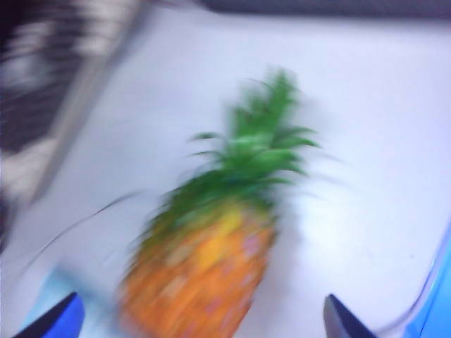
Does the hand's line of travel pass the pineapple @ (194,276) at a distance of 4 centimetres or less? -> nope
So how far away from us is the pineapple @ (194,276) in this picture? No need to be exact. Spell it out. -> twenty-two centimetres
